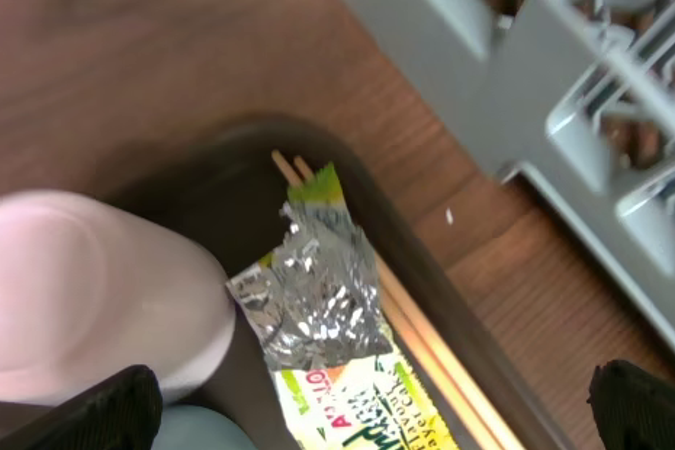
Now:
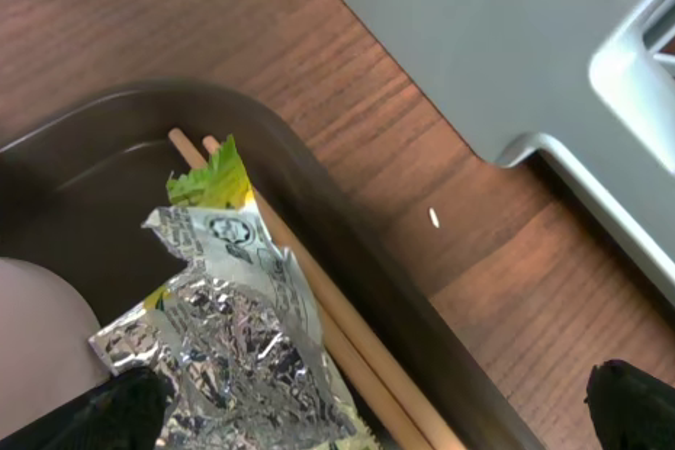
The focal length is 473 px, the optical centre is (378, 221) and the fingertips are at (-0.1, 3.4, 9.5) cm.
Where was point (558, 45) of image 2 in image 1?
[528, 108]
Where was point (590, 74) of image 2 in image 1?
[547, 127]
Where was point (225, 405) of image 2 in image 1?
[309, 330]
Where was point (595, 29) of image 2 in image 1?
[549, 101]
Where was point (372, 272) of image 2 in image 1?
[405, 251]
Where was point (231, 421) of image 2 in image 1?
[313, 340]
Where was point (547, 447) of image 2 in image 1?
[521, 376]
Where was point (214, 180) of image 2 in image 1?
[320, 189]
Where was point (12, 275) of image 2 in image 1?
[184, 242]
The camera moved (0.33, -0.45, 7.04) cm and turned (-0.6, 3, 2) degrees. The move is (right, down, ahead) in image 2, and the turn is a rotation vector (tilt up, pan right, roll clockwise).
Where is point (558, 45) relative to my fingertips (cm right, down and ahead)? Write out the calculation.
In image 1: (528, 108)
Lens distortion: small
Without the rotation = (528, 108) rotated by (0.6, -3, -2) degrees = (497, 100)
Disparity in x = 497 - 558 = -61 px
Pixels from centre = 497 - 378 = 119 px
Depth = (focal length × move right - pixels from centre × move ahead) / disparity = (473 × 0.33 - 119 × 7.04) / (-61) = (156.09 - 837.76) / (-61) = -681.67 / (-61) = 11.2 cm
Right of the camera = (x - centre x) × depth / focal length = (558 - 378) × 11.2 / 473 = 4.3 cm
Down from the camera = (y - centre y) × depth / focal length = (45 - 221) × 11.2 / 473 = -4.2 cm
From the fingertips = (right, down, depth) - fingertips = (4.3, -4.2, 11.2) - (-0.1, 3.4, 9.5) = (4.4, -7.6, 1.7) cm
Between the fingers? no
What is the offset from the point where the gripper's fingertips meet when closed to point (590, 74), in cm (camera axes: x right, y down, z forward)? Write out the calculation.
In image 1: (547, 127)
Lens distortion: small
Without the rotation = (547, 127) rotated by (0.6, -3, -2) degrees = (517, 118)
Disparity in x = 517 - 590 = -73 px
Pixels from centre = 517 - 378 = 139 px
Depth = (focal length × move right - pixels from centre × move ahead) / disparity = (473 × 0.33 - 139 × 7.04) / (-73) = (156.09 - 978.56) / (-73) = -822.47 / (-73) = 11.3 cm
Right of the camera = (x - centre x) × depth / focal length = (590 - 378) × 11.3 / 473 = 5.1 cm
Down from the camera = (y - centre y) × depth / focal length = (74 - 221) × 11.3 / 473 = -3.5 cm
From the fingertips = (right, down, depth) - fingertips = (5.1, -3.5, 11.3) - (-0.1, 3.4, 9.5) = (5.2, -6.9, 1.8) cm
Between the fingers? no
